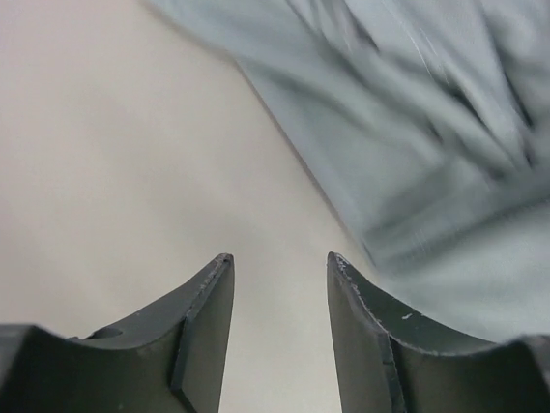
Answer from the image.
### Depth reading at pixel 155,389?
about 0.060 m

### Quick check: how far is pixel 326,193 from pixel 155,389?
about 0.171 m

### I want to know how far pixel 412,328 is from pixel 431,309.
about 0.155 m

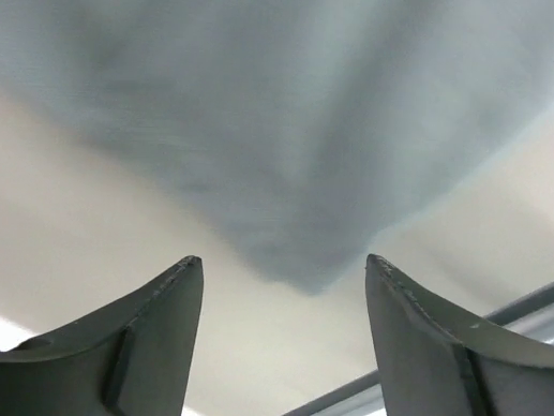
### Depth reading at pixel 182,314?
about 0.121 m

### Quick check: how far is pixel 539,105 from pixel 349,294?
about 0.122 m

### I want to know how far pixel 535,176 is from pixel 145,184.
about 0.164 m

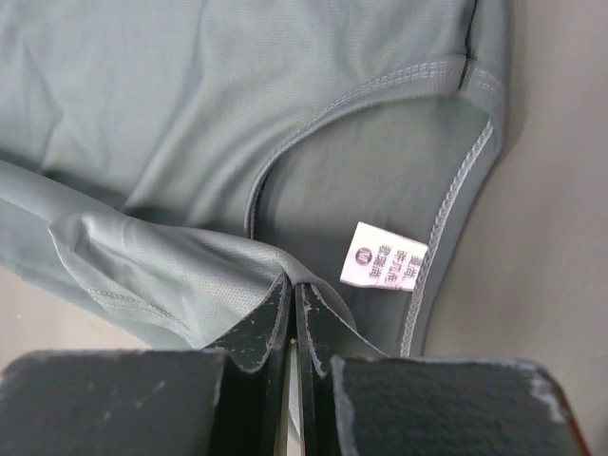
### Depth reading at pixel 249,128?
about 0.195 m

### Quick check: how far is pixel 46,44 from pixel 208,47?
about 0.141 m

### I want to know how far pixel 109,267 is from pixel 66,196.
about 0.063 m

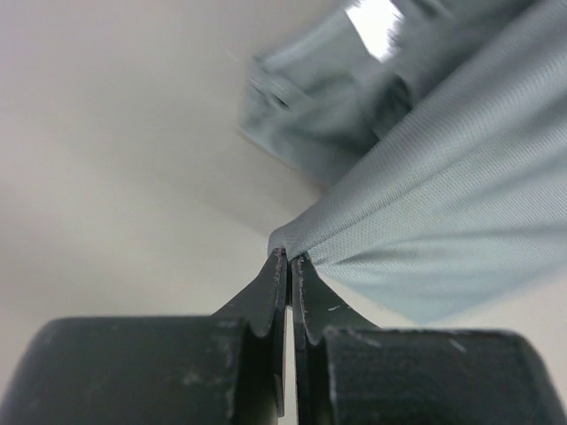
### Depth reading at pixel 27,175?
about 0.256 m

### Quick check: how far is pixel 243,154 from pixel 428,388?
about 0.215 m

### I want to know how far pixel 198,66 is from pixel 27,175.
about 0.157 m

